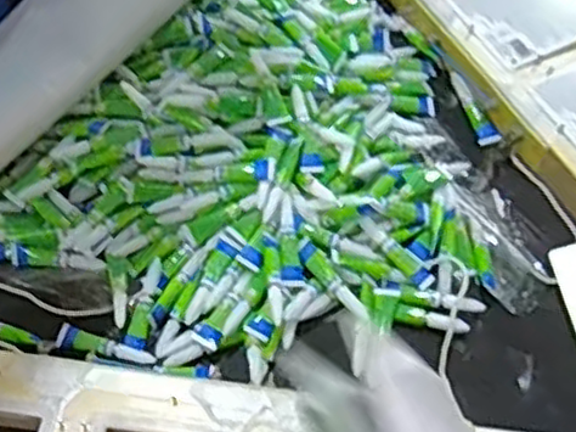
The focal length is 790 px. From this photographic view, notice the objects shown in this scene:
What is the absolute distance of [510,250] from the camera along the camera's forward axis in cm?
68.1

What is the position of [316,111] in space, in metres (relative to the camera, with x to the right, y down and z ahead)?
(0.023, -0.089, 0.716)

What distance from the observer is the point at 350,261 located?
648mm

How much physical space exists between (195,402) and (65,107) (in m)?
0.29

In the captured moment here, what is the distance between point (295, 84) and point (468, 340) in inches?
10.34

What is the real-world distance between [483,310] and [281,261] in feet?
0.54

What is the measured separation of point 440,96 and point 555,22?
0.12 meters

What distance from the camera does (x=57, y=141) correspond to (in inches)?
27.50

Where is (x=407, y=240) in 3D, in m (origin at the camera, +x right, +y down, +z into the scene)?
(0.098, 0.022, 0.670)

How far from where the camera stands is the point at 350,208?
0.66 m

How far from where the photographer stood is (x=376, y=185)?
0.69 m

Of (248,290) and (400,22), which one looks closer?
(248,290)

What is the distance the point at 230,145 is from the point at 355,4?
228 millimetres

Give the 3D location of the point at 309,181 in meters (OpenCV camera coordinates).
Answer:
(0.016, -0.027, 0.669)

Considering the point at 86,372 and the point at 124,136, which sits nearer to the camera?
the point at 86,372

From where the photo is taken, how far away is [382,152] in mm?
714

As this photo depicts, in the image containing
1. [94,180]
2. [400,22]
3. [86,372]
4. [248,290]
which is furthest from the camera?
[400,22]

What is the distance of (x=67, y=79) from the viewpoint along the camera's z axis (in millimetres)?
689

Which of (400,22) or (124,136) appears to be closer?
(124,136)

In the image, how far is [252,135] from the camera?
0.69 meters

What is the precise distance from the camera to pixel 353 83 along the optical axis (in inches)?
29.51

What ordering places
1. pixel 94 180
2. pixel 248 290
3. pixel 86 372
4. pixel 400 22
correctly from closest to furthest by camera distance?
pixel 86 372
pixel 248 290
pixel 94 180
pixel 400 22

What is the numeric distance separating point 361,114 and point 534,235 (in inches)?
7.13
